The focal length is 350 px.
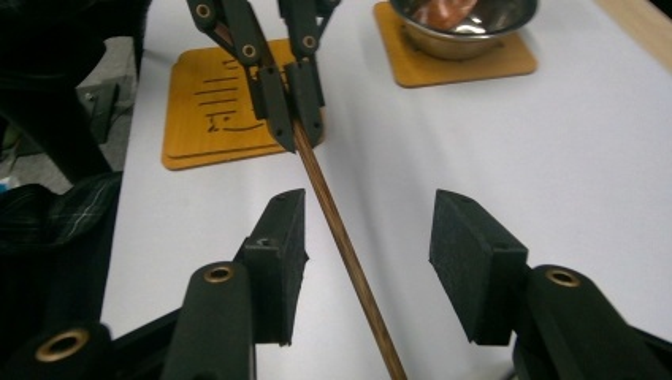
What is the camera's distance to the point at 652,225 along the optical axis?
0.245 meters

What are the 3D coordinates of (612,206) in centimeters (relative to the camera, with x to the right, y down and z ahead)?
(20.5, 1.2, 25.3)

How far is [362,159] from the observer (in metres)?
0.287

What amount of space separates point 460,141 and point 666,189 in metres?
0.154

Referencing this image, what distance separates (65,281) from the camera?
0.316 meters

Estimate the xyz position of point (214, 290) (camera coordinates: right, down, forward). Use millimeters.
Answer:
(-22, 18, 63)

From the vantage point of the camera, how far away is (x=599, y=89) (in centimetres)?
31.6

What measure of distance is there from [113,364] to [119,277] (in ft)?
0.727

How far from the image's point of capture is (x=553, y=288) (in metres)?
0.063

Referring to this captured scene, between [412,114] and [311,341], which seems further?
[412,114]

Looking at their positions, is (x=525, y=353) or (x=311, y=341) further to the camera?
(x=311, y=341)

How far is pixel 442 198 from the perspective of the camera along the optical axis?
0.308 ft

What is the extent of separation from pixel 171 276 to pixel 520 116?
1.024 ft

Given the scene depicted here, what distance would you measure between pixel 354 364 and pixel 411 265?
74 mm

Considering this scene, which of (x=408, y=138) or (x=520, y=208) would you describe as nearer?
(x=520, y=208)

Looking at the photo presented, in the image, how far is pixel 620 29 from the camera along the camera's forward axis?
36.1 cm

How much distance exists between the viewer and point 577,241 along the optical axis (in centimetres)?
24.1

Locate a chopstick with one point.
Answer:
(341,238)
